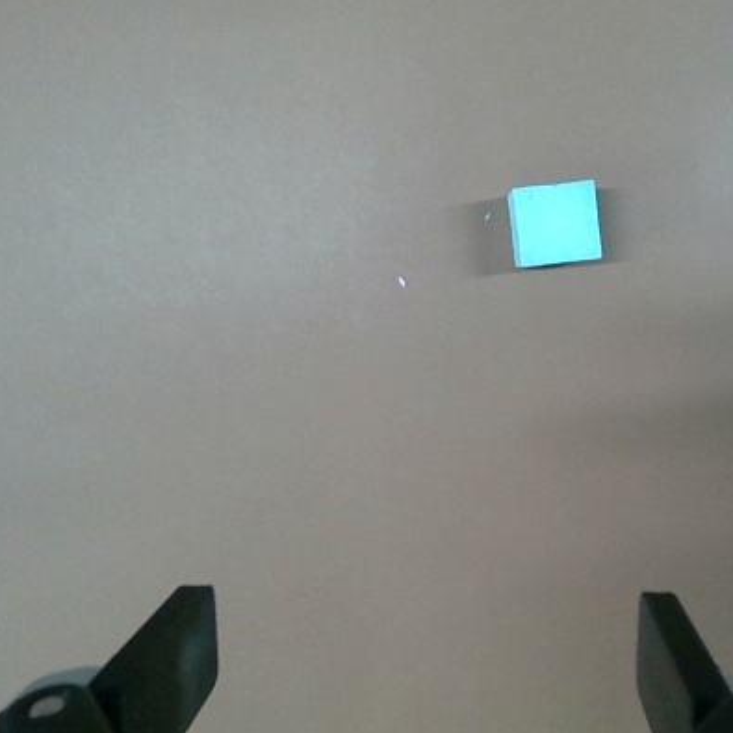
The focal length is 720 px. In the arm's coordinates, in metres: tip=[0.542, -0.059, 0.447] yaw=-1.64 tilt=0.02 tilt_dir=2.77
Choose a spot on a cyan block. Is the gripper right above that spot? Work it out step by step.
Cyan block: pixel (555, 225)
Spot straight below the gripper: (465, 373)
Error right in the picture ≈ 0.071 m
Error up in the picture ≈ 0.118 m
Picture right, in the arm's axes = (cos(yaw), sin(yaw)) = (cos(-1.64), sin(-1.64)) = (-0.069, -0.998)
Picture up, in the arm's axes = (-sin(yaw), cos(yaw)) = (0.998, -0.069)
Move = error right × picture right + error up × picture up = 0.071 × (-0.069, -0.998) + 0.118 × (0.998, -0.069) = (0.113, -0.079) m
Target = tip + move = (0.542, -0.059) + (0.113, -0.079) = (0.655, -0.138) m
Distance to move = √(0.113² + (-0.079)²) = 0.138 m
Lined up (within 0.02 m)? 0.138 ≥ 0.02, so no
